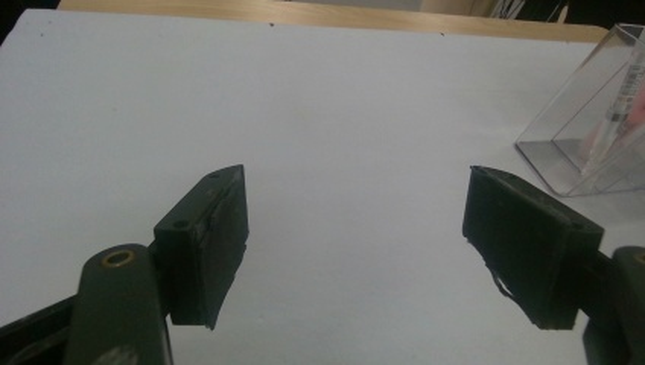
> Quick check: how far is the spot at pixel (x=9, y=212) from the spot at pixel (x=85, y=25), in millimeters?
188mm
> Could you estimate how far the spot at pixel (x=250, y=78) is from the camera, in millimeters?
269mm
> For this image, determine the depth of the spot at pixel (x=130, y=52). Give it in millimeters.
262mm
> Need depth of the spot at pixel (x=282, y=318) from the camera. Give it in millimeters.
155mm
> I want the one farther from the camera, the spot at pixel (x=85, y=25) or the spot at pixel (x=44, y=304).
The spot at pixel (x=85, y=25)
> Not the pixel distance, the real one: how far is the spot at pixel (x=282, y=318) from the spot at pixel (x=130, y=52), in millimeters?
241mm
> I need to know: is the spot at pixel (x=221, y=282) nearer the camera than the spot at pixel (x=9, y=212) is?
Yes
